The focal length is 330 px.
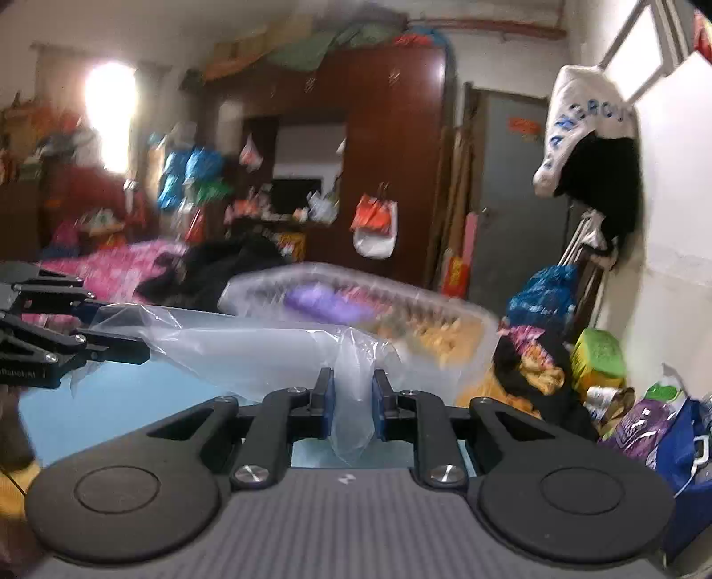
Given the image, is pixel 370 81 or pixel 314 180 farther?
pixel 314 180

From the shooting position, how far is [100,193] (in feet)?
7.562

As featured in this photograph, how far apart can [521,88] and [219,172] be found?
2981mm

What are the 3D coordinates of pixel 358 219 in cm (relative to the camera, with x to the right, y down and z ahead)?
(6.0, -61.0, 251.0)

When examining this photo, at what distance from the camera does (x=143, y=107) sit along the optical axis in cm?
268.6

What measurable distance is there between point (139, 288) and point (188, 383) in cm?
109.5

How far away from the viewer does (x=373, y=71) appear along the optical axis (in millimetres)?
2233

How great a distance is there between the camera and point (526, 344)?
44.32 inches

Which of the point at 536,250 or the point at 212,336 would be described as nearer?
the point at 212,336

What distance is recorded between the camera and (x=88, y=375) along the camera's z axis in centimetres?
33.8

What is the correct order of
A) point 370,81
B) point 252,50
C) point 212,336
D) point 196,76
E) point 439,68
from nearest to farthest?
1. point 212,336
2. point 439,68
3. point 370,81
4. point 252,50
5. point 196,76

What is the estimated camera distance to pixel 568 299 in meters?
1.365

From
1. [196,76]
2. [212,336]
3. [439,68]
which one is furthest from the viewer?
[196,76]

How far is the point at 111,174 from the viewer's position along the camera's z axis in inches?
94.32

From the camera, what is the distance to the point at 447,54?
206.7 cm

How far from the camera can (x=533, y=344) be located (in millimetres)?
1098

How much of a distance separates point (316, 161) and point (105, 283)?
2417 mm

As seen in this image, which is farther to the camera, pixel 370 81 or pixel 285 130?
pixel 285 130

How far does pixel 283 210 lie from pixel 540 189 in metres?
2.481

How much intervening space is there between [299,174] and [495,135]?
193.8 cm

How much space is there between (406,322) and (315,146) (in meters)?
3.128

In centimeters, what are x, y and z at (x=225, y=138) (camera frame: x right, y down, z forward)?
(-130.1, -166.5, 299.3)

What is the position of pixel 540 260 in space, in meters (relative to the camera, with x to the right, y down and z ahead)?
(1.529, -0.306, 2.356)
